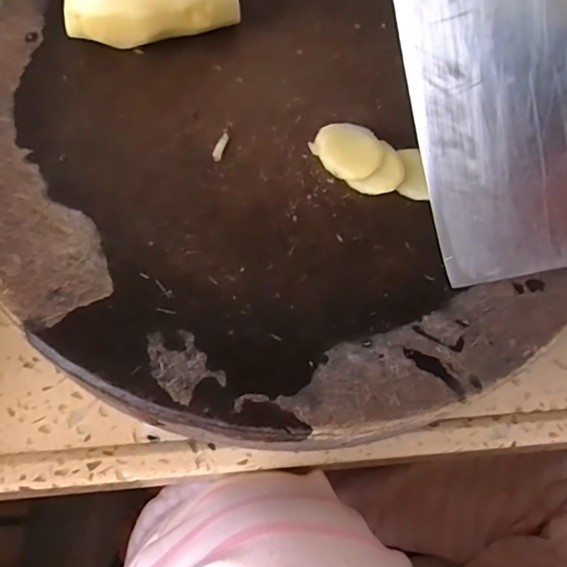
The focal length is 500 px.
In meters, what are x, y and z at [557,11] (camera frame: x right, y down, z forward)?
(0.094, -0.094, 0.172)

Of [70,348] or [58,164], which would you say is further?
[58,164]

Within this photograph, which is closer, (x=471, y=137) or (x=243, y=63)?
(x=471, y=137)

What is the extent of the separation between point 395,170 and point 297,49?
9.6cm

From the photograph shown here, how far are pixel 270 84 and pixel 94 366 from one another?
16.6 cm

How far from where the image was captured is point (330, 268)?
21.8cm

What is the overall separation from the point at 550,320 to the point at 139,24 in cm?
23.2

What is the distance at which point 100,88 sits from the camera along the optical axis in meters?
0.247

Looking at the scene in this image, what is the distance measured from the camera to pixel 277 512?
18.1 centimetres

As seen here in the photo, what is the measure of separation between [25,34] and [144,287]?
15.8 cm

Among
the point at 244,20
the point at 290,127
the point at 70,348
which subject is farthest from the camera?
the point at 244,20

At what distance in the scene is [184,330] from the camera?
0.651 feet

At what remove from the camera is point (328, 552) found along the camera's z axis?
6.52 inches

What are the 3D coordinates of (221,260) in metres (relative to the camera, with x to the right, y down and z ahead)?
(-0.026, -0.010, 0.213)

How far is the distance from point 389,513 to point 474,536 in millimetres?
87

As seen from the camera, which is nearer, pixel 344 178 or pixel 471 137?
pixel 471 137

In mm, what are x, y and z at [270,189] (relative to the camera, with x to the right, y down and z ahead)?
(-6, -44, 232)

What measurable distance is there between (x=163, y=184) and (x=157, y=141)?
0.025 m

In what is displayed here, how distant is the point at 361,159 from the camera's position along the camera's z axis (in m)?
0.233

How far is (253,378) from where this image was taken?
0.193 m

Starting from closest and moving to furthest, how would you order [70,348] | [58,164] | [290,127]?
[70,348] < [58,164] < [290,127]

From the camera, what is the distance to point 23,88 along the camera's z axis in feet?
0.792

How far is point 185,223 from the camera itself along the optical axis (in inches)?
8.65
